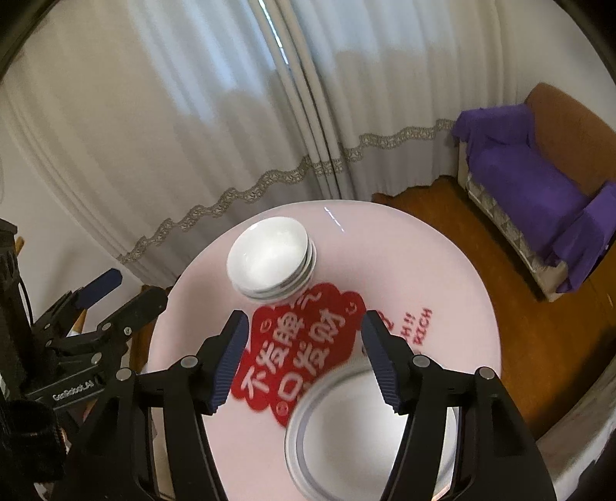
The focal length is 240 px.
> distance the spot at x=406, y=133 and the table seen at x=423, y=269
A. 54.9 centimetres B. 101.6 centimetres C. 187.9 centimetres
B
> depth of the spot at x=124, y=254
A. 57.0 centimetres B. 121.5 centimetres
B
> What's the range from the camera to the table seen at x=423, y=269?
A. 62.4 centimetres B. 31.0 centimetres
B
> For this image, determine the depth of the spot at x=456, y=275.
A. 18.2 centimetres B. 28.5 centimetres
B
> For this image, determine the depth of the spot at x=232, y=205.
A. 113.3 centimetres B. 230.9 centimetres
A
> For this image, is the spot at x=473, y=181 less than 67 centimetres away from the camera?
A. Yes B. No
B
